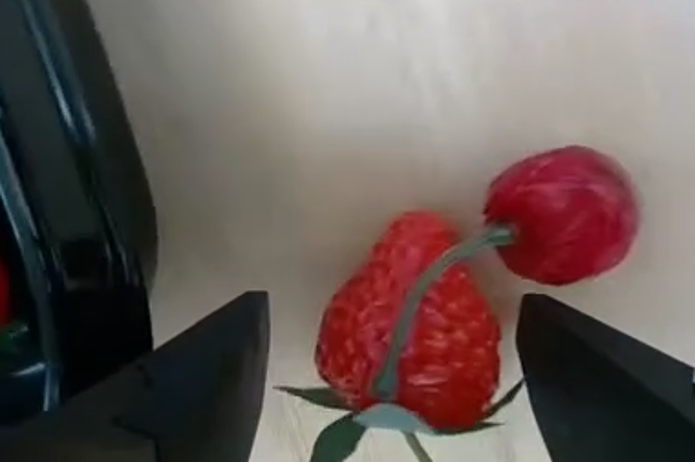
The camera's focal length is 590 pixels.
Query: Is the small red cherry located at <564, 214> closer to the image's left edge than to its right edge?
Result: no
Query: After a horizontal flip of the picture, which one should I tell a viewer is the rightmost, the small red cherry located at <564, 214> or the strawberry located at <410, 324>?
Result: the strawberry
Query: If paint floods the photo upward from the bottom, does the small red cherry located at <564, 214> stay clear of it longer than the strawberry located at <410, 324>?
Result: yes
